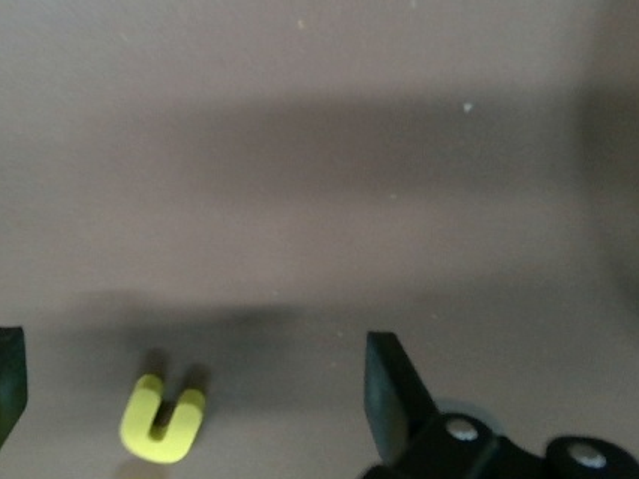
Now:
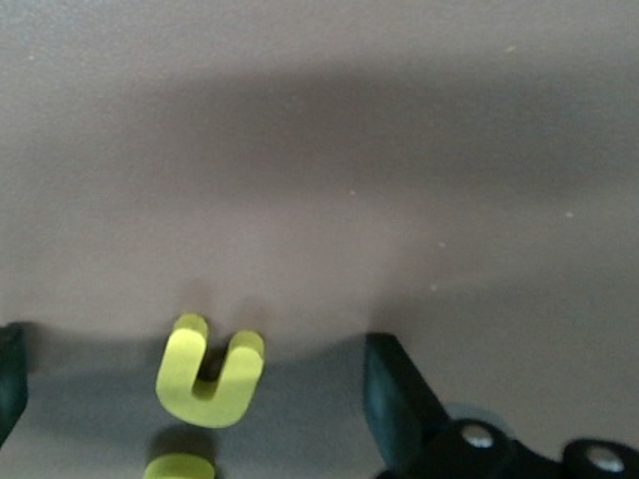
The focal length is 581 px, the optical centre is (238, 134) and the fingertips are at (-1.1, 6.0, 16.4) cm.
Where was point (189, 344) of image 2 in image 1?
[147, 399]
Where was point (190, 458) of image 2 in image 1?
out of view
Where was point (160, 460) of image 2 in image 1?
out of view
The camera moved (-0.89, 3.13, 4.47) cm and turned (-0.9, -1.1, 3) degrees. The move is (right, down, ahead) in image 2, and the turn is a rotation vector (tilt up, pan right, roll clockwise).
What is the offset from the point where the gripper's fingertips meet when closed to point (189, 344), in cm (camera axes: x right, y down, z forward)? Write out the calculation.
Same point in image 1: (147, 399)
Lens distortion: small
With the camera's turn undone = (147, 399) rotated by (0.9, 1.1, -3) degrees = (173, 391)
Shift in y = 391 − 344 = 47 px
Pixels from centre = 391 − 134 = 257 px
Depth = (focal length × move down − pixels from centre × move ahead) / shift = (581 × 3.13 − 257 × 4.47) / 47 = (1818.53 − 1148.79) / 47 = 669.74 / 47 = 14.2 cm
Right of the camera = (x − centre x) × depth / focal length = (189 − 238) × 14.2 / 581 = -1.2 cm
Down from the camera = (y − centre y) × depth / focal length = (344 − 134) × 14.2 / 581 = 5.1 cm
Offset = (right, down, depth) − fingertips = (-1.2, 5.1, 14.2) − (-1.1, 6.0, 16.4) = (-0.1, -0.9, -2.2) cm
Would the fingertips close on that exact spot? yes
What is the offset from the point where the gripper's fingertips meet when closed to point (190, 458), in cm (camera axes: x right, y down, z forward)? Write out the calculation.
Same point in image 1: out of view, so can't triangulate
Depth ≈ 14.9 cm
Right of the camera = (x − centre x) × depth / focal length = (190 − 238) × 14.9 / 581 = -1.2 cm
Down from the camera = (y − centre y) × depth / focal length = (458 − 134) × 14.9 / 581 = 8.3 cm
Offset = (right, down, depth) − fingertips = (-1.2, 8.3, 14.9) − (-1.1, 6.0, 16.4) = (-0.1, 2.3, -1.5) cm
Would the fingertips close on that exact spot? no
